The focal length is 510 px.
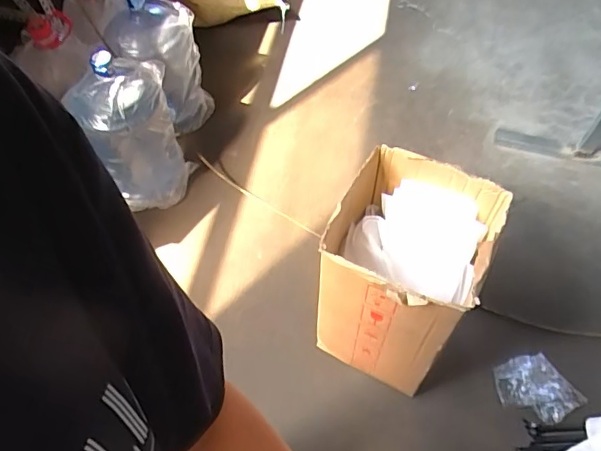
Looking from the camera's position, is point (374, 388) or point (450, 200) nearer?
point (450, 200)

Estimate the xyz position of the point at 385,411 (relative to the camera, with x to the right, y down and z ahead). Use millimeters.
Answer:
(217, 474, 1313)

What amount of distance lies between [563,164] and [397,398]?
0.96 meters

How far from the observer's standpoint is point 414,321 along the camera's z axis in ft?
3.20

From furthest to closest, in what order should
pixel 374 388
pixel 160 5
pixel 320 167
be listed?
pixel 320 167 → pixel 160 5 → pixel 374 388

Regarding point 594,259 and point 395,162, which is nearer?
point 395,162

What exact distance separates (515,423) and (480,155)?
2.705ft

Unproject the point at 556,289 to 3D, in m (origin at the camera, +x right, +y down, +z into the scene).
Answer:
(0.760, 0.189, 1.539)

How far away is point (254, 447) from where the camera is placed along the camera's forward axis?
328 millimetres

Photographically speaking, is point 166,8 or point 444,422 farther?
point 166,8

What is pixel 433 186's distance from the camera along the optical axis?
108.0 centimetres

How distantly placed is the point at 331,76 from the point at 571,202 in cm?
92.8

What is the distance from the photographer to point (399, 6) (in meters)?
2.01

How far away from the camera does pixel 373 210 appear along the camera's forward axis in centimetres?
121.4

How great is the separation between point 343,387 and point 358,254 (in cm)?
41.6

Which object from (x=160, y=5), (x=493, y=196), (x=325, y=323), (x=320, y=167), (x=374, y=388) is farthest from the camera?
(x=320, y=167)

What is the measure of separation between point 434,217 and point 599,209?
774 millimetres

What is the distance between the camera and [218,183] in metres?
1.64

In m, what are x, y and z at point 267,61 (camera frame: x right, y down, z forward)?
(-0.128, -0.633, 1.947)

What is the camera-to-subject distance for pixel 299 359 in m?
1.40

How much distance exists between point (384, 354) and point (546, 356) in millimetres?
499

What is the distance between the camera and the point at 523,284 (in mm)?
1545

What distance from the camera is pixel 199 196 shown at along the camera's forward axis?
1.65 meters
